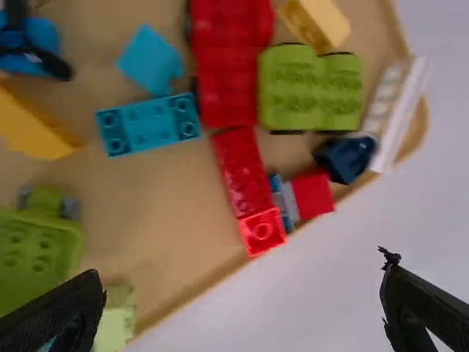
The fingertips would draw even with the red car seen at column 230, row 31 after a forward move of 14.3cm.
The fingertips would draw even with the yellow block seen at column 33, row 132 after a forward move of 8.9cm.
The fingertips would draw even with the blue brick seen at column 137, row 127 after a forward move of 11.5cm.
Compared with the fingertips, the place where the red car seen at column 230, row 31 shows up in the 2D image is higher.
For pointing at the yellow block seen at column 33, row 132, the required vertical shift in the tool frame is up.
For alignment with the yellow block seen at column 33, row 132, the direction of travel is left.
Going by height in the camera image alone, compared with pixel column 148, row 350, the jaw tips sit higher.
